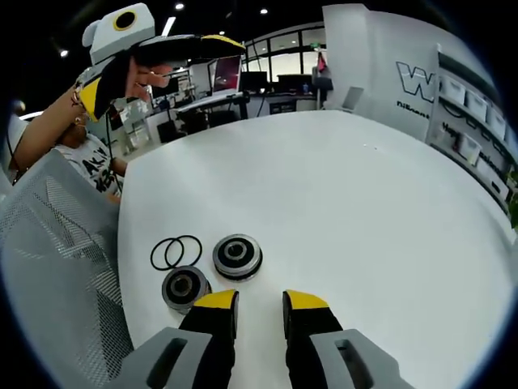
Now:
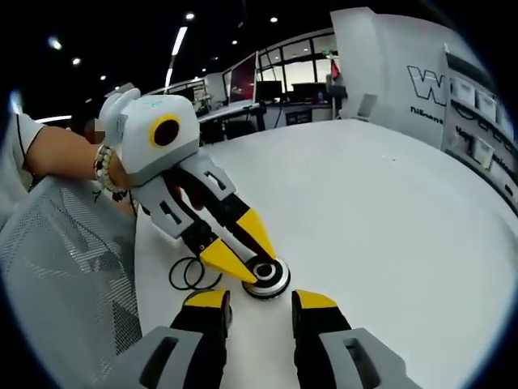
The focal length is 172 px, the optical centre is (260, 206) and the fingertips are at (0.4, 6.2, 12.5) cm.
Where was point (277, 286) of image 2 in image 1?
[247, 266]
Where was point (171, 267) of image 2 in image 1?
[153, 248]
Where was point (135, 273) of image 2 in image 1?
[118, 259]
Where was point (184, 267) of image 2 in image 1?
[165, 248]
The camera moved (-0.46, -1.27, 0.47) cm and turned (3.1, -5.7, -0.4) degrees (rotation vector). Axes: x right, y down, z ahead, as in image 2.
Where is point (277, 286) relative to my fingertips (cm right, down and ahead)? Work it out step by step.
Match in image 1: (247, 266)
Lens distortion: too large to triangulate
Depth by eye ~ 12.9 cm
Right of the camera ~ 1.3 cm
Down from the camera ~ 6.4 cm
Offset = (right, down, depth) - fingertips = (1.3, 6.4, 12.9) - (0.4, 6.2, 12.5) = (0.9, 0.2, 0.4) cm
Between the fingers? yes
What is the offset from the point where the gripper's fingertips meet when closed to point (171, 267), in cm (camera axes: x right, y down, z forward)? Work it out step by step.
Match in image 1: (153, 248)
Lens distortion: too large to triangulate
Depth by eye ~ 17.1 cm
Right of the camera ~ -10.3 cm
Down from the camera ~ 6.9 cm
Offset = (right, down, depth) - fingertips = (-10.3, 6.9, 17.1) - (0.4, 6.2, 12.5) = (-10.7, 0.7, 4.6) cm
Between the fingers? no
